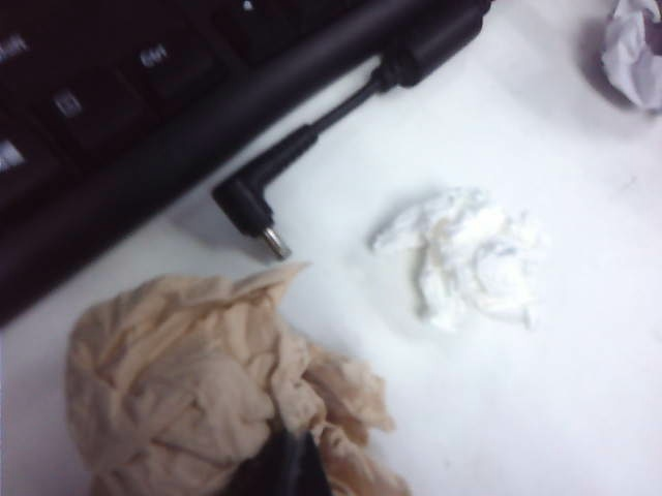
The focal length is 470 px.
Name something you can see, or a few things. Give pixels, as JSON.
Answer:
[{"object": "loose cable plug", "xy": [254, 212]}, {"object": "tan paper ball", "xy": [176, 382]}]

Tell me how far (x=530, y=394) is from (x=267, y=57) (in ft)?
0.418

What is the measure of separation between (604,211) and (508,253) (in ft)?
0.223

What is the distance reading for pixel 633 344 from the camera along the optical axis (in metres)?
0.155

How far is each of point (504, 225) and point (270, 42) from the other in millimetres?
85

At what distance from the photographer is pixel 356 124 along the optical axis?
15.8 centimetres

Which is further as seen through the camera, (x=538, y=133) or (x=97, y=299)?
(x=538, y=133)

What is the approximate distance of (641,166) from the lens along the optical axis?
174mm

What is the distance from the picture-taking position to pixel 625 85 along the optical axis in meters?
0.166

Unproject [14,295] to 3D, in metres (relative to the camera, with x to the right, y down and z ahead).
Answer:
(-0.080, 0.011, 0.116)

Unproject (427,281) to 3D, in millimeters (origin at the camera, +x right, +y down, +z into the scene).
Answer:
(26, 9, 137)

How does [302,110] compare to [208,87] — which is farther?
[302,110]

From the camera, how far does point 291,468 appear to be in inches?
3.22

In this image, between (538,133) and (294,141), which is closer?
(294,141)

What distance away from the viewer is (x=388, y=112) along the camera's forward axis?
0.162 metres

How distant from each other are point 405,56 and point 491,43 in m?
0.045

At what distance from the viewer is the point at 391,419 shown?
0.128 m

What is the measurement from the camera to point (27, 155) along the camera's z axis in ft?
0.375
